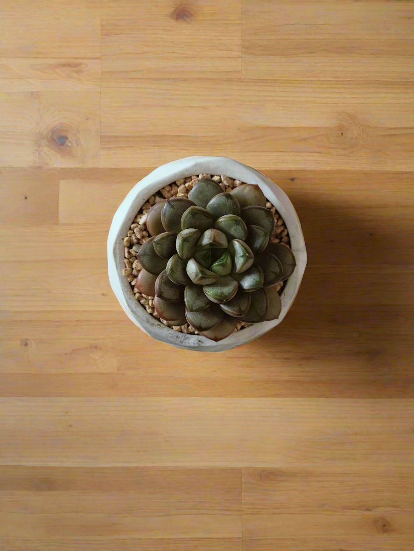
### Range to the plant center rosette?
Approximately 312 millimeters

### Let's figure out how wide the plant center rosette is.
Approximately 76 millimeters

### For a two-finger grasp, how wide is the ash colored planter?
Approximately 107 millimeters

